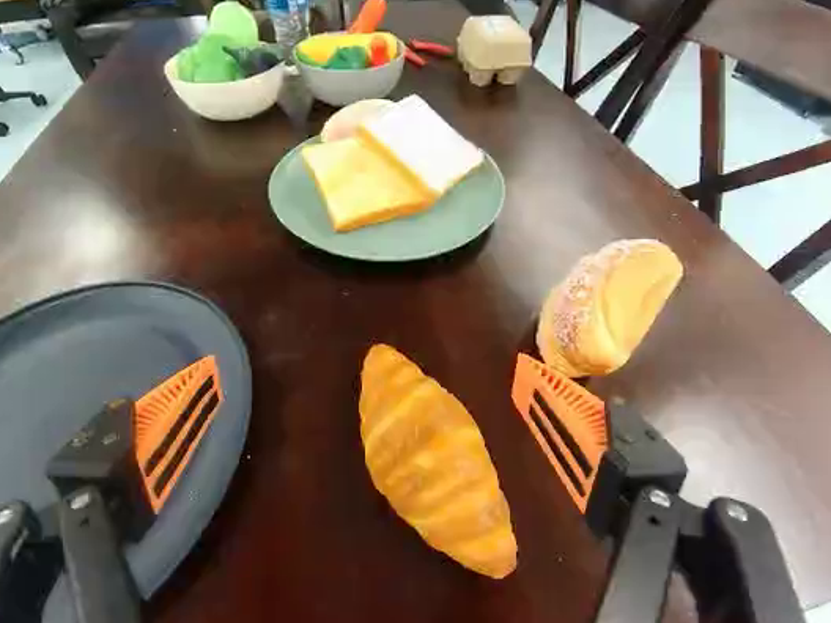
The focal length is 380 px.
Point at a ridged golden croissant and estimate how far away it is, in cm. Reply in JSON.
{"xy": [432, 468], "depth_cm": 19.5}
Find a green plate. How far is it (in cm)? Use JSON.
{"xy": [469, 208], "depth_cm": 38.9}
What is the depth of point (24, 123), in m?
2.146
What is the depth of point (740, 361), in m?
0.278
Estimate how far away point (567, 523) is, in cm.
21.4
